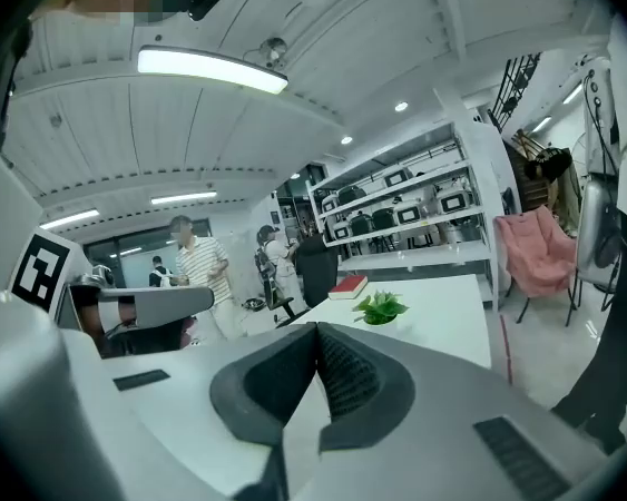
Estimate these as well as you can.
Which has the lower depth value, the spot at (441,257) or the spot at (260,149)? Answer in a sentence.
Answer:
Between the spot at (441,257) and the spot at (260,149), the one more in the foreground is the spot at (441,257).
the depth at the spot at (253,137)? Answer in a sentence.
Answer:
The spot at (253,137) sits 2.2 metres from the camera.
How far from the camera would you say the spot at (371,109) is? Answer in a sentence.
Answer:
The depth at the spot at (371,109) is 1.9 metres.
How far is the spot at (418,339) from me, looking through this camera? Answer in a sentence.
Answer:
In camera coordinates, the spot at (418,339) has a depth of 0.5 metres.
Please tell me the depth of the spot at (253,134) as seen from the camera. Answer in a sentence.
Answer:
The spot at (253,134) is at a depth of 2.1 metres.
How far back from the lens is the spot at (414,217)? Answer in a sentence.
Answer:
The z-distance from the camera to the spot at (414,217) is 1.6 metres.
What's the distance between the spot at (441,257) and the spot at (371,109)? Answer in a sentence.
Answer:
The direct distance between the spot at (441,257) and the spot at (371,109) works out to 2.2 metres.
